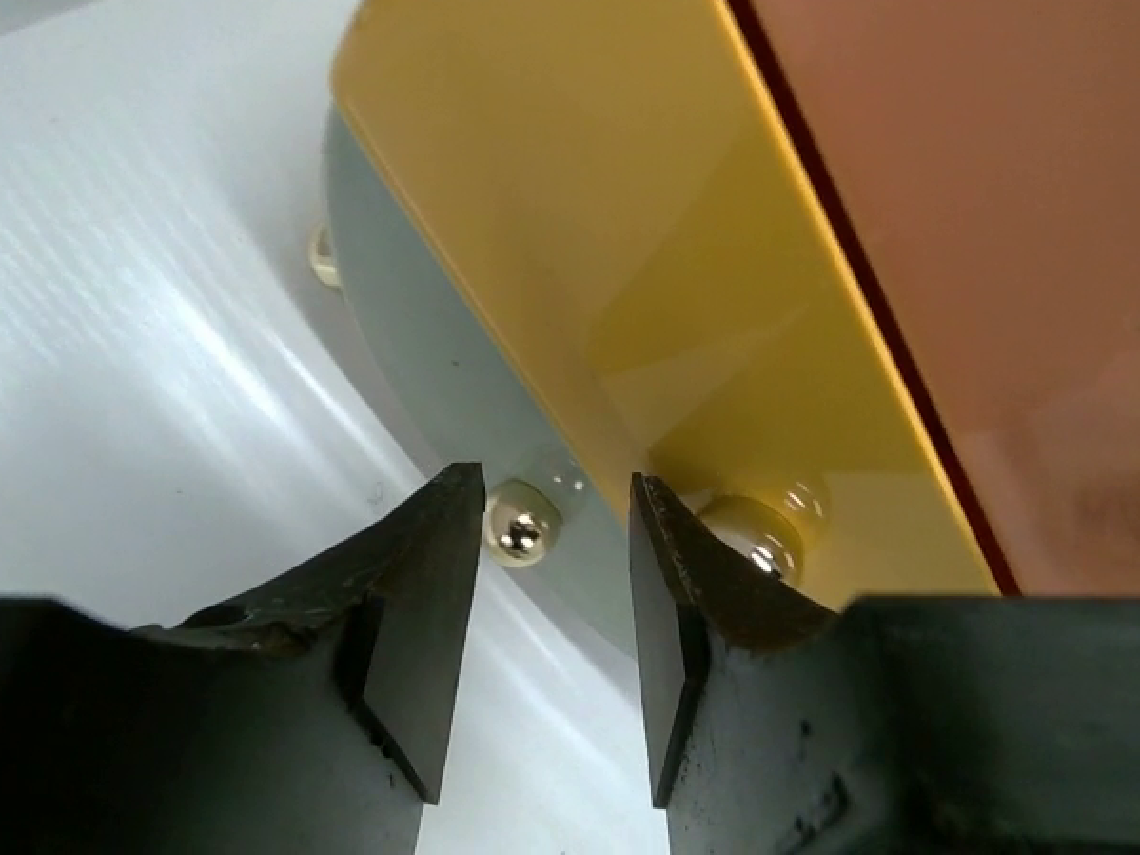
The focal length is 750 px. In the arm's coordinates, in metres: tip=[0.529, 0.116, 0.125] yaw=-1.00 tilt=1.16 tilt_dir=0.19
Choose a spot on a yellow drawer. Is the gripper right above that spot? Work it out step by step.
Yellow drawer: at (600, 227)
Going straight down, the gripper lands at: (341, 493)
Gap right in the picture ~ -0.019 m (measured in the arm's xy plane; from this camera angle, the point appears right of the landing spot)
Gap up in the picture ~ 0.039 m
Picture right, in the arm's axes = (cos(yaw), sin(yaw)) = (cos(-1.00), sin(-1.00)) = (0.540, -0.841)
Picture up, in the arm's axes = (-sin(yaw), cos(yaw)) = (0.841, 0.540)
Move = gap right * picture right + gap up * picture up = -0.019 * (0.540, -0.841) + 0.039 * (0.841, 0.540) = (0.023, 0.037) m
Target = tip + move = (0.529, 0.116) + (0.023, 0.037) = (0.552, 0.153) m
Distance to move = sqrt(0.023**2 + 0.037**2) = 0.044 m
Lined up (within 0.02 m)? 0.044 >= 0.02, so no
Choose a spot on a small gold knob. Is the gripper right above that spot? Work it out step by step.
Small gold knob: at (520, 526)
Going straight down, the gripper lands at: (341, 493)
Gap right in the picture ~ 0.021 m
Gap up in the picture ~ -0.009 m
Picture right, in the arm's axes = (cos(yaw), sin(yaw)) = (cos(-1.00), sin(-1.00)) = (0.540, -0.841)
Picture up, in the arm's axes = (-sin(yaw), cos(yaw)) = (0.841, 0.540)
Move = gap right * picture right + gap up * picture up = 0.021 * (0.540, -0.841) + (-0.009) * (0.841, 0.540) = (0.004, -0.023) m
Target = tip + move = (0.529, 0.116) + (0.004, -0.023) = (0.533, 0.093) m
Distance to move = sqrt(0.004**2 + (-0.023)**2) = 0.023 m
Lined up (within 0.02 m)? 0.023 >= 0.02, so no
